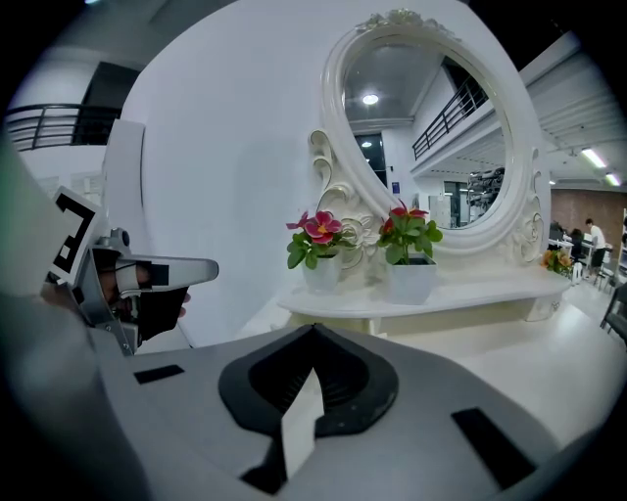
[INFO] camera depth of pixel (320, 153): 29 centimetres
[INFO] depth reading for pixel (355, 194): 28 centimetres
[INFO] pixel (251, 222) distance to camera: 41 centimetres
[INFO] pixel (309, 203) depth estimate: 35 centimetres
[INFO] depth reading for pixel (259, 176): 37 centimetres
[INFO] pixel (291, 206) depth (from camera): 37 centimetres
